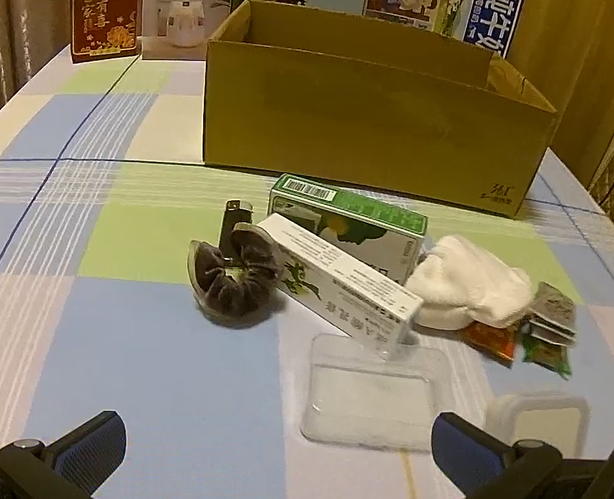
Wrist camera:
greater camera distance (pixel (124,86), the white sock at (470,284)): pixel (124,86)
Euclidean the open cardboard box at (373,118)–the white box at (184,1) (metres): 0.411
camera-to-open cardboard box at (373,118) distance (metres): 0.421
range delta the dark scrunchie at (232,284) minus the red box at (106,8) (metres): -0.318
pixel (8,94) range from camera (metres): 1.441
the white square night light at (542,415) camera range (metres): 0.218
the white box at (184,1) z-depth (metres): 0.628
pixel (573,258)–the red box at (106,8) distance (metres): 0.725
